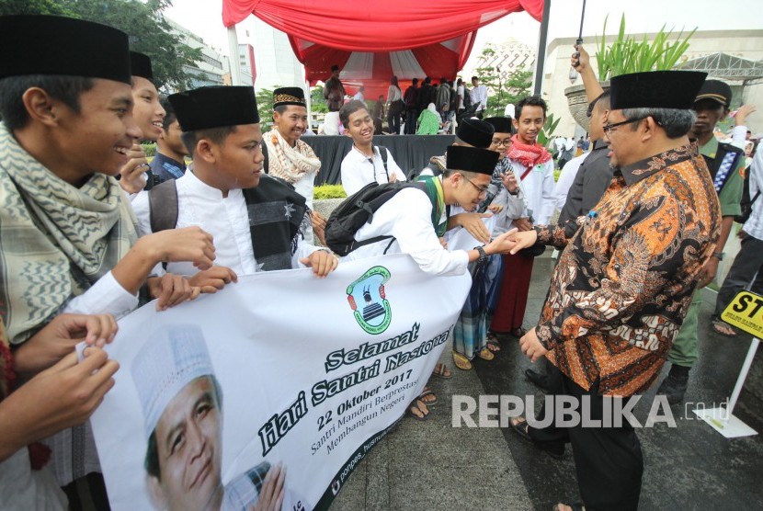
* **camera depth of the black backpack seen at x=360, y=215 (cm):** 159
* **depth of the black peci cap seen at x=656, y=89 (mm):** 1182
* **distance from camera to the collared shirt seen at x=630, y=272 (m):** 1.13
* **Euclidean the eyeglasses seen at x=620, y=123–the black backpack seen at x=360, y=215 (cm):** 84
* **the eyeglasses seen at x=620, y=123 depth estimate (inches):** 49
